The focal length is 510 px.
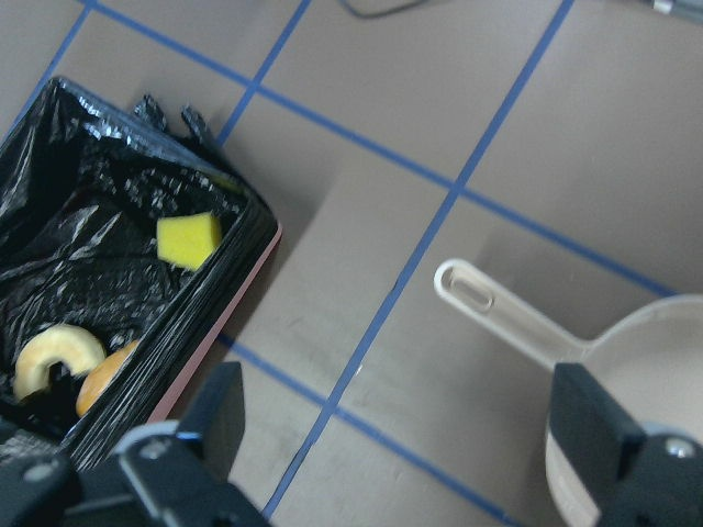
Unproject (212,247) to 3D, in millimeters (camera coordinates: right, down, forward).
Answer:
(-137, -14, 484)

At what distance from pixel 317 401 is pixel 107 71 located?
448 mm

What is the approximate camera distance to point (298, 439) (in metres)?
0.455

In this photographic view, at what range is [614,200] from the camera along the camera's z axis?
45.5 centimetres

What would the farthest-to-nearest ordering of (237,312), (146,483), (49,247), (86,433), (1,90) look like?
1. (1,90)
2. (49,247)
3. (237,312)
4. (86,433)
5. (146,483)

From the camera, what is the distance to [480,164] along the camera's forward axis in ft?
1.585

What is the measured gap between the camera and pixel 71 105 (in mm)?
491

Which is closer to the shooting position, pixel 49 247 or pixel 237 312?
pixel 237 312

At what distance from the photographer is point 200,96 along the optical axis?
55.7 centimetres

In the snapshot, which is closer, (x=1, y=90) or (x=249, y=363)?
(x=249, y=363)

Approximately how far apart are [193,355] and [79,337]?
0.134 m

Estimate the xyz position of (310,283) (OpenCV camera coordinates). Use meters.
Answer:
(-0.044, 0.021, 0.485)

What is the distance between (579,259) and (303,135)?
0.292 metres

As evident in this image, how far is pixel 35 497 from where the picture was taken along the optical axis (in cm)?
8.5

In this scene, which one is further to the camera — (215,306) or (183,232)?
(183,232)

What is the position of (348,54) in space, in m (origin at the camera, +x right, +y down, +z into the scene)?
(-0.008, -0.219, 0.534)

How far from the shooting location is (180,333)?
16.73 inches

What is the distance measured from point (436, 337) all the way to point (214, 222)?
0.777 feet

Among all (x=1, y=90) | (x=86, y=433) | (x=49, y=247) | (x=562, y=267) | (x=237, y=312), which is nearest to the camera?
(x=86, y=433)

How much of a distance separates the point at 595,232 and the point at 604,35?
0.652 ft

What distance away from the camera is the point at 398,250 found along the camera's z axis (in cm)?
47.8

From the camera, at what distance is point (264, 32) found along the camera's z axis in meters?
0.561

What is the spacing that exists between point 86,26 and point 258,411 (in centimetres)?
50.2
